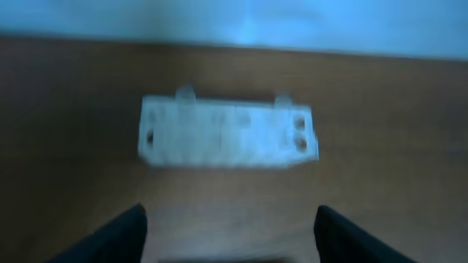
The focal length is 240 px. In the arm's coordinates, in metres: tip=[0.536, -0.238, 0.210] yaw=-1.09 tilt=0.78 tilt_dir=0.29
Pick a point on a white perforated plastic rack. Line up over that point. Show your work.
White perforated plastic rack: at (200, 132)
Going straight down, the gripper lands at: (199, 208)
Gap right in the image ~ -0.010 m
Gap up in the image ~ 0.074 m
Image right, in the arm's axes = (cos(yaw), sin(yaw)) = (cos(-1.09), sin(-1.09)) = (0.462, -0.887)
Image up, in the arm's axes = (-sin(yaw), cos(yaw)) = (0.887, 0.462)
Move = gap right * image right + gap up * image up = -0.010 * (0.462, -0.887) + 0.074 * (0.887, 0.462) = (0.061, 0.043) m
Target = tip + move = (0.536, -0.238) + (0.061, 0.043) = (0.597, -0.195) m
Length of the move = sqrt(0.061**2 + 0.043**2) = 0.075 m
Lined up to begin with (within 0.02 m)? 0.075 >= 0.02, so no
